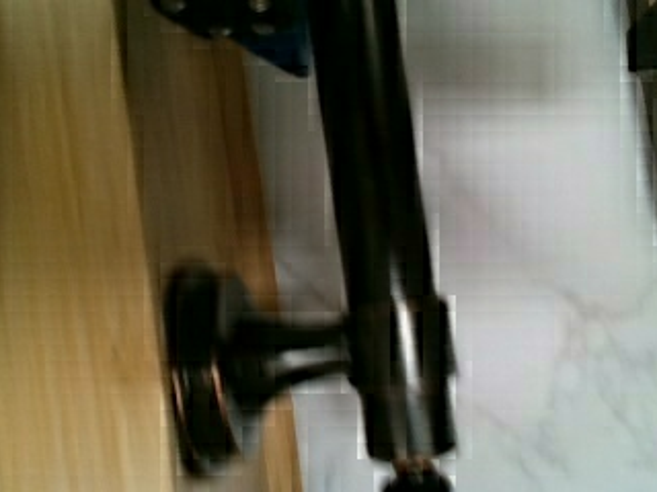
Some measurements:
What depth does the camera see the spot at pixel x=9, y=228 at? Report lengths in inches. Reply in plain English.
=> Looking through the camera, the spot at pixel x=9, y=228 is about 4 in away.
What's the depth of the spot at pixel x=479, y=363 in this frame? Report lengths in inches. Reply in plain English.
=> From the viewpoint of this photo, the spot at pixel x=479, y=363 is 9 in away.
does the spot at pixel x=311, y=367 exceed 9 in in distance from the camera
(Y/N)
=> N
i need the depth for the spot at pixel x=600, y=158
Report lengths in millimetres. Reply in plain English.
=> In this image, the depth of the spot at pixel x=600, y=158 is roughly 225 mm.
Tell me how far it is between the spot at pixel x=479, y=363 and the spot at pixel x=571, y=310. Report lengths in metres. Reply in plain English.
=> Measured in 3D, the distance from the spot at pixel x=479, y=363 to the spot at pixel x=571, y=310 is 0.04 m.
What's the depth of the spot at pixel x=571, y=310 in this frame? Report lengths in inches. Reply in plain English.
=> Measured from the camera, the spot at pixel x=571, y=310 is 9 in away.
